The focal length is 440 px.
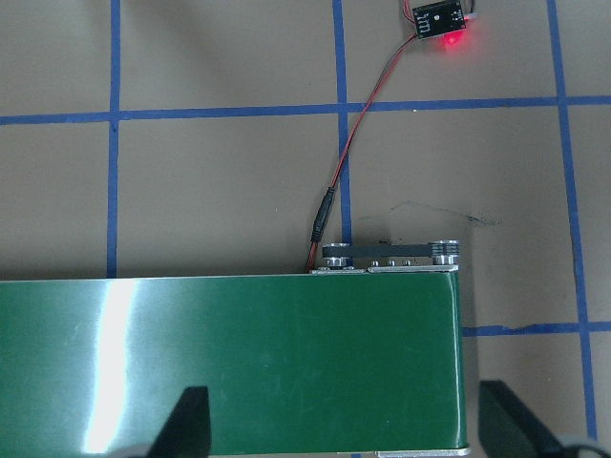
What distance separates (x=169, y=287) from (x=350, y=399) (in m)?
0.18

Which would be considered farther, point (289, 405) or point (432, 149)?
point (432, 149)

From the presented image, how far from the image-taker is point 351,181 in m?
0.46

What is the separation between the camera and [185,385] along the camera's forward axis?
383 mm

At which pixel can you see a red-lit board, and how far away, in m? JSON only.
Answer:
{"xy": [440, 21], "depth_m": 0.461}

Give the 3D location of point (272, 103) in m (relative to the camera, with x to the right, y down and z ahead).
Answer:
(-0.039, -0.133, 0.471)

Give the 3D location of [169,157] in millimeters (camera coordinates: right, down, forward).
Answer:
(-147, -74, 465)

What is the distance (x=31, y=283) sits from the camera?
388 mm

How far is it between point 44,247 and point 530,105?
0.53 metres

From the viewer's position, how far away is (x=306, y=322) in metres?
0.39

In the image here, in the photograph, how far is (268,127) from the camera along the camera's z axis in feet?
1.54

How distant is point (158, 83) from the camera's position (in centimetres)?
47.2

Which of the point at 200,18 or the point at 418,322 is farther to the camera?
the point at 200,18

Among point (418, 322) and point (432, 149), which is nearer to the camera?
point (418, 322)

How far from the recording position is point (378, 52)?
47.7cm

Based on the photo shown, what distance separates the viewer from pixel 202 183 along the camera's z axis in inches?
18.21

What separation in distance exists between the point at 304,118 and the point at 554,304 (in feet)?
1.06

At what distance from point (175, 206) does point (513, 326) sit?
1.209 feet
